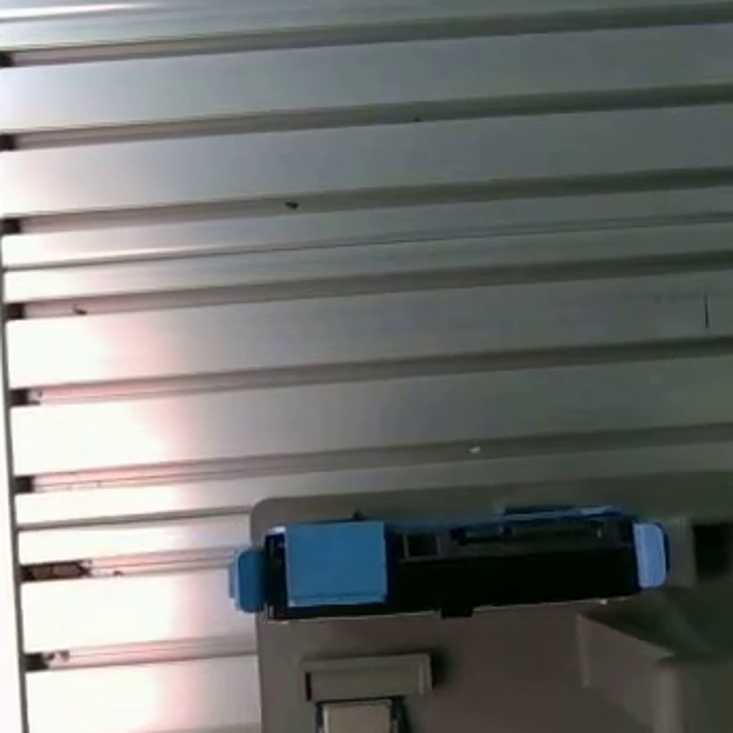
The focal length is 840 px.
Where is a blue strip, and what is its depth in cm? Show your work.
Location: (649, 536)
Edge pixels: (650, 523), (650, 586)
Size in pixels = 586 - 523 = 63 px
Physical size ~ 1.6 cm
Depth = focal length * physical size / size in pixels = 840 * 1.6 / 63 = 21.3 cm
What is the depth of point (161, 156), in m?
0.38
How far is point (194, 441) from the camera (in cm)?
37.7
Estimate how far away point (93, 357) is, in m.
0.38
